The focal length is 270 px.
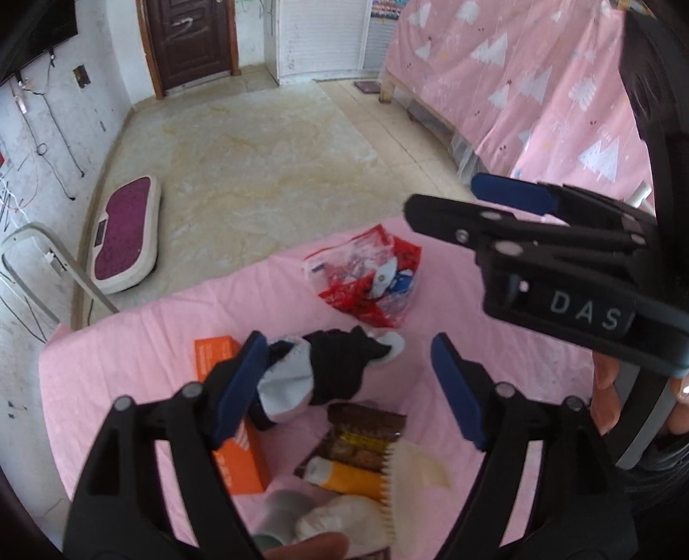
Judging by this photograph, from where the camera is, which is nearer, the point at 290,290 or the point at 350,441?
the point at 350,441

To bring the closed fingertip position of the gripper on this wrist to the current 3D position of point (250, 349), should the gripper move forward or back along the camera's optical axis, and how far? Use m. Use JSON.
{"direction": "back", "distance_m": 0.034}

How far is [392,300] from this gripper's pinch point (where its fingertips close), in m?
0.04

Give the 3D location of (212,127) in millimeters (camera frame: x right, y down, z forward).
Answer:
(-935, -995, 1462)

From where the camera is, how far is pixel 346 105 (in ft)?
5.55

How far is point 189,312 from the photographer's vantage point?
0.15m

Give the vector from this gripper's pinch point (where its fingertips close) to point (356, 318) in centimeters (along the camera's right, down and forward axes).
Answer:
(0.6, -0.5, 3.8)

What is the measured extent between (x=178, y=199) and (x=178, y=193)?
0.04m

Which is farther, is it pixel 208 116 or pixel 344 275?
pixel 208 116

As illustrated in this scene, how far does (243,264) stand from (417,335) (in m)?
0.97

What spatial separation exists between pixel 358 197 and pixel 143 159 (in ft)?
4.92

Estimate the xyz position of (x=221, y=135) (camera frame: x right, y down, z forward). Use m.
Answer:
(-0.822, -0.884, 1.421)

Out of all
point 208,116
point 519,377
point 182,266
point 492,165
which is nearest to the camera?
point 519,377

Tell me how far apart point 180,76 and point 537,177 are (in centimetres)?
300.7

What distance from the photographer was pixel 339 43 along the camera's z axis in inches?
64.83

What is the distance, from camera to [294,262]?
184 millimetres

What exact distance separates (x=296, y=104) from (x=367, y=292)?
77.86 inches

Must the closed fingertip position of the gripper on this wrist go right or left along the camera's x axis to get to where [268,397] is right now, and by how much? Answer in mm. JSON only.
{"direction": "left", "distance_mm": 38}

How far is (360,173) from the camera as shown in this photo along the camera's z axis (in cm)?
134.0

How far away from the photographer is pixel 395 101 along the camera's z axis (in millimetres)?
1761

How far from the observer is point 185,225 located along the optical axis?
42.22 inches

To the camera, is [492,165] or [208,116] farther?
[208,116]

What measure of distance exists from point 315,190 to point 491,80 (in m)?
1.10

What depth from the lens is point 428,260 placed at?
0.19 m

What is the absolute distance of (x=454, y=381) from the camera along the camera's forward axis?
8.5 centimetres

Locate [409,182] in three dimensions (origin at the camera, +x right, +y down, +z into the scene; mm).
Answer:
(329, -481, 1348)

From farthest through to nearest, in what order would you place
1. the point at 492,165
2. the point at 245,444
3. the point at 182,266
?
1. the point at 492,165
2. the point at 182,266
3. the point at 245,444
